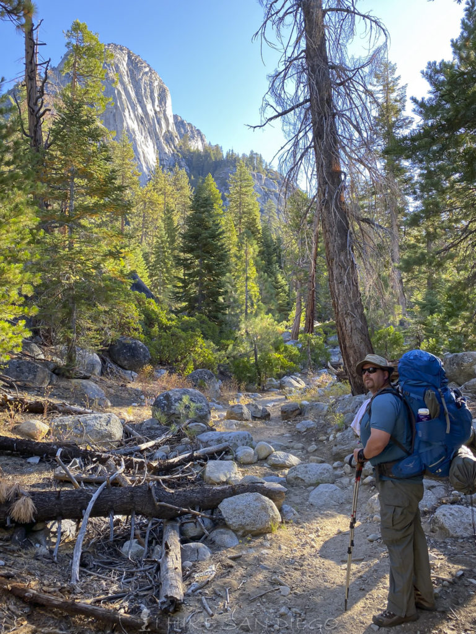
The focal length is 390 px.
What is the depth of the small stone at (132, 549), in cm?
386.7
